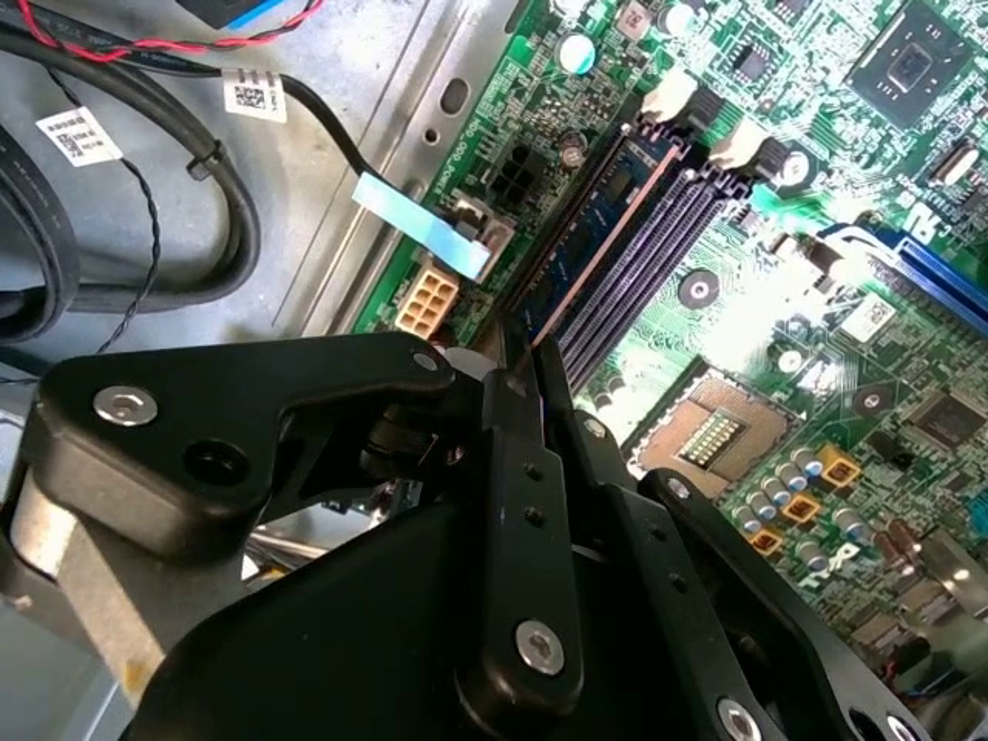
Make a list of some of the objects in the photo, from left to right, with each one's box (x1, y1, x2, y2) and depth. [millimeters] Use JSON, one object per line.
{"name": "thick black cable", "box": [0, 25, 259, 313], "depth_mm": 175}
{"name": "thick black cable", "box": [0, 0, 380, 178], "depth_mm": 126}
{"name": "thick black cable", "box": [0, 127, 80, 344], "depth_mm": 139}
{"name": "red and black wire", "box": [17, 0, 324, 63], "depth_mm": 121}
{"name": "thick black cable", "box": [46, 68, 162, 355], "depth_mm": 151}
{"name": "green motherboard", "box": [423, 0, 988, 665], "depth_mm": 202}

